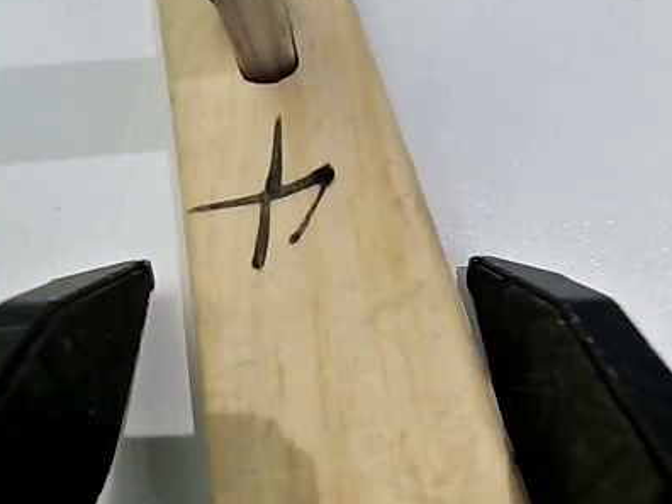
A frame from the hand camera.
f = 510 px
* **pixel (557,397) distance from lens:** 7.5 centimeters
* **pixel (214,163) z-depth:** 9.6 centimeters
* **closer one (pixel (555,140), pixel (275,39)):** pixel (275,39)
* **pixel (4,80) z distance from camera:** 12.5 centimeters
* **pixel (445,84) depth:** 12.3 centimeters
